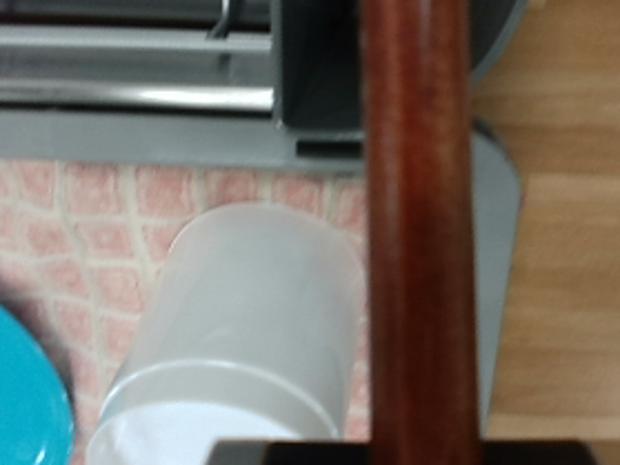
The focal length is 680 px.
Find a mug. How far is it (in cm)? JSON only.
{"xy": [234, 345], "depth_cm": 17.5}
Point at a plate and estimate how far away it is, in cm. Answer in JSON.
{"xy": [18, 417], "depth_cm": 28.0}
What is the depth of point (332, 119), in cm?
16.2
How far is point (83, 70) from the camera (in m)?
0.200
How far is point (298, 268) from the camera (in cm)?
20.6
